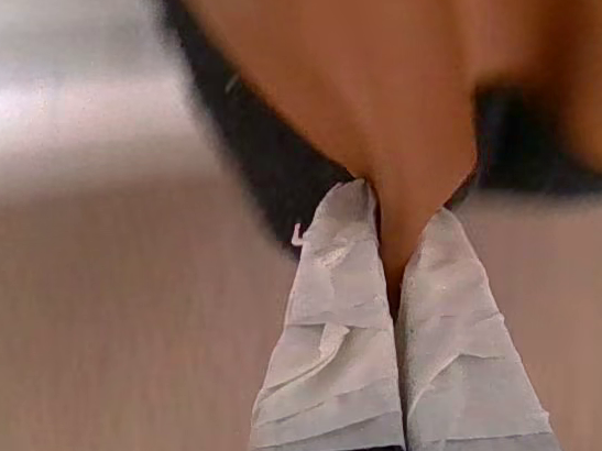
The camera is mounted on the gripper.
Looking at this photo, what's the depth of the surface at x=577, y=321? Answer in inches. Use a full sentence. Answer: The distance between the lens and the surface at x=577, y=321 is 15 in.
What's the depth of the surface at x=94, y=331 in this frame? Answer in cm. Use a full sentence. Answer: Looking through the camera, the surface at x=94, y=331 is about 31 cm away.
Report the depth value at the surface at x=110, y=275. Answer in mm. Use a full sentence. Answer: The distance from the camera to the surface at x=110, y=275 is 307 mm.
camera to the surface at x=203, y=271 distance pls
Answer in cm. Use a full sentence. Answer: The surface at x=203, y=271 sits 32 cm from the camera.
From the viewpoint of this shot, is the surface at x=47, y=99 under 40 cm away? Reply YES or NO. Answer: YES
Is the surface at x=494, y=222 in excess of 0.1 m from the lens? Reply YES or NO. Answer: YES
